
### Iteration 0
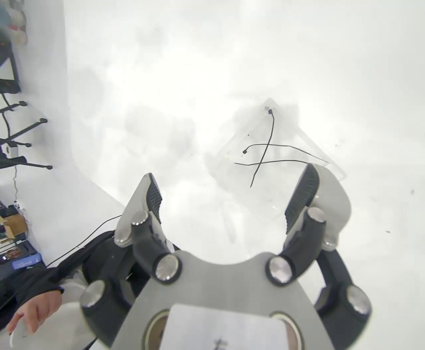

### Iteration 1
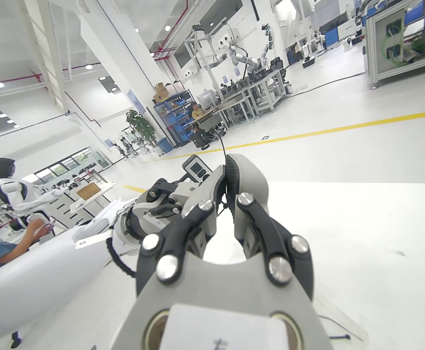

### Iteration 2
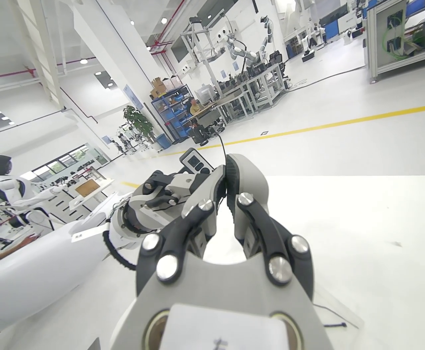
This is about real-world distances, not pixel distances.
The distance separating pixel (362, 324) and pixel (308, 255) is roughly eleven inches.
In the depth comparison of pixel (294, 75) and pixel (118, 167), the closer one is pixel (294, 75).
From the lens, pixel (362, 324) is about eight inches away.
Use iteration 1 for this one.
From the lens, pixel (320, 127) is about eighty-three inches away.
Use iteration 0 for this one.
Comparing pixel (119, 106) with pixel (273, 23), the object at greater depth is pixel (119, 106).
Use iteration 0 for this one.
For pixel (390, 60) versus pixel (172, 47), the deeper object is pixel (172, 47).
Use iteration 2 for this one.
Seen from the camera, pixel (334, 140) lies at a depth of sixty-five inches.
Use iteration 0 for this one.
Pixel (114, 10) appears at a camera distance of eight inches.
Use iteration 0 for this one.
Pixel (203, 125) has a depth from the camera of eight inches.
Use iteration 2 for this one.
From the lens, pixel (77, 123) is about two hundred twenty-eight inches away.
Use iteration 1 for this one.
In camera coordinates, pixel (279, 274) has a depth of two inches.
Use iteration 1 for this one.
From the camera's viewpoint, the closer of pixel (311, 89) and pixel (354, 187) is pixel (354, 187).
